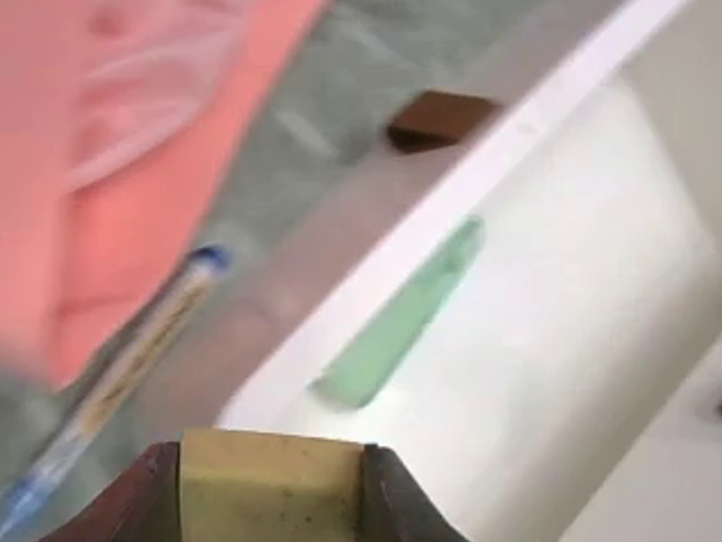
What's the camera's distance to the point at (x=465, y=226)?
349 millimetres

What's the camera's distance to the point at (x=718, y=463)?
265 millimetres

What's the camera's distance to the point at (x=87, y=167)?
252 millimetres

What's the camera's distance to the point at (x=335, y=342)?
238 millimetres

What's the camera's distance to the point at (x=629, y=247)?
388 millimetres

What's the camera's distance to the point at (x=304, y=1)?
304 millimetres

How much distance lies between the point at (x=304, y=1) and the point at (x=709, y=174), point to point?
193 millimetres

